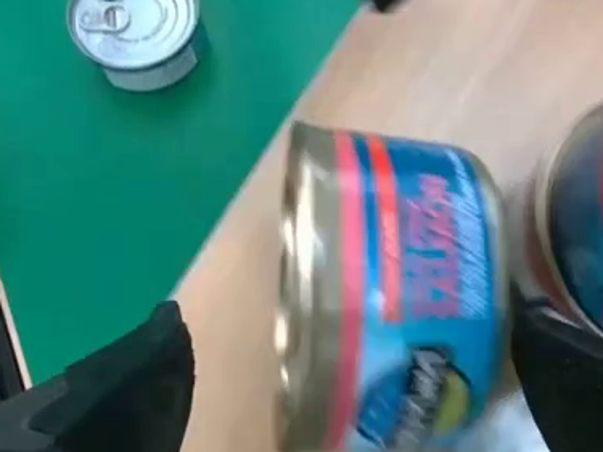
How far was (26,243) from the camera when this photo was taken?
13.15 inches

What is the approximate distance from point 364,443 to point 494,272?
4.4 cm

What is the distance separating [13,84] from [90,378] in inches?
14.26

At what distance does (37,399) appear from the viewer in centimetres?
6.6

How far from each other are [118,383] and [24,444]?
0.056 ft

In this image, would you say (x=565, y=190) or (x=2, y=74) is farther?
(x=2, y=74)

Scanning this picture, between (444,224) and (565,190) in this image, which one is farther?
(565,190)

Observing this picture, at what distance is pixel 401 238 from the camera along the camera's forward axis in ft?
0.327

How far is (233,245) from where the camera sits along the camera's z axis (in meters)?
0.186

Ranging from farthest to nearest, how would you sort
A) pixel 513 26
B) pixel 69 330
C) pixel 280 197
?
pixel 69 330, pixel 513 26, pixel 280 197

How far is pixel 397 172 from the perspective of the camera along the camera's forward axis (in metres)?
0.107

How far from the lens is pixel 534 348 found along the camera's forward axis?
0.310ft

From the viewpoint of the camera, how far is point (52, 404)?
0.065 m

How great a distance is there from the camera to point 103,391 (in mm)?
68

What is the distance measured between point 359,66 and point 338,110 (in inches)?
0.86

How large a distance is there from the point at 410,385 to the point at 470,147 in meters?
0.125

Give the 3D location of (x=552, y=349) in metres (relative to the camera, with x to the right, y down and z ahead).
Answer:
(0.044, 0.021, 0.089)

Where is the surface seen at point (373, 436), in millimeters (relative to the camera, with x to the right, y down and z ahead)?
(15, 43, 103)

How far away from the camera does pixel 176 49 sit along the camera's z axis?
339 mm

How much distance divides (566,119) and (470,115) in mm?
38

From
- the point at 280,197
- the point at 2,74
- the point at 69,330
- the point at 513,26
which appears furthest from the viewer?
the point at 2,74

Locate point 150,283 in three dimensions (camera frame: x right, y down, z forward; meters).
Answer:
(-0.095, 0.037, 0.330)

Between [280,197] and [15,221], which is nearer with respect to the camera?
[280,197]
